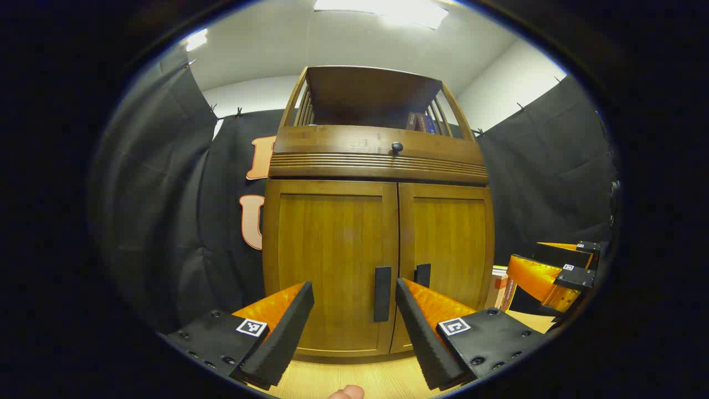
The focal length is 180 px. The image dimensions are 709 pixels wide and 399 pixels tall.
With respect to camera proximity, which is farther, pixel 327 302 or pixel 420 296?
pixel 327 302

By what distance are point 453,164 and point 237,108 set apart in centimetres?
137.2

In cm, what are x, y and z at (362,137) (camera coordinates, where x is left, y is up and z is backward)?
(-1.7, 15.6, -35.0)

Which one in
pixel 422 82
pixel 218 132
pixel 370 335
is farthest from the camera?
pixel 218 132

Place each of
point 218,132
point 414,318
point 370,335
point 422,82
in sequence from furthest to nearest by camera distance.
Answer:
1. point 218,132
2. point 422,82
3. point 370,335
4. point 414,318

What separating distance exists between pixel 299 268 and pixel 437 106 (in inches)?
34.57

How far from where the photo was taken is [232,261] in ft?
2.541

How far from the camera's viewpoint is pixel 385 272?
292 millimetres

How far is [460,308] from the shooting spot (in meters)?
0.077

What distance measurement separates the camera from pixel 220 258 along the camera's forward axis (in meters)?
0.739

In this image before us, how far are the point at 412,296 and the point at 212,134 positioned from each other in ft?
4.320

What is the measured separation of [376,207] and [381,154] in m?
0.122

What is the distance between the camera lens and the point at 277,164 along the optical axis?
0.322 meters

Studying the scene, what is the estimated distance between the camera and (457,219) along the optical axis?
13.38 inches

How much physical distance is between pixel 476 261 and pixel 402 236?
21.3 centimetres

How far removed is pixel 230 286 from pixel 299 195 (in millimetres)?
932

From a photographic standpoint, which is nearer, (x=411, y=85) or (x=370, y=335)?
(x=370, y=335)

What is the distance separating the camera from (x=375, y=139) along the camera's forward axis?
351 millimetres

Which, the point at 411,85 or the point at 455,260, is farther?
the point at 411,85

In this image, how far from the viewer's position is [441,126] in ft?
2.034

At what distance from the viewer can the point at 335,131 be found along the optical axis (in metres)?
0.349

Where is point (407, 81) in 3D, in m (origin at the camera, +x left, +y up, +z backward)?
(-0.239, 0.613, -0.588)

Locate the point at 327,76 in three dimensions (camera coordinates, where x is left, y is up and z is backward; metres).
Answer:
(0.114, 0.600, -0.558)
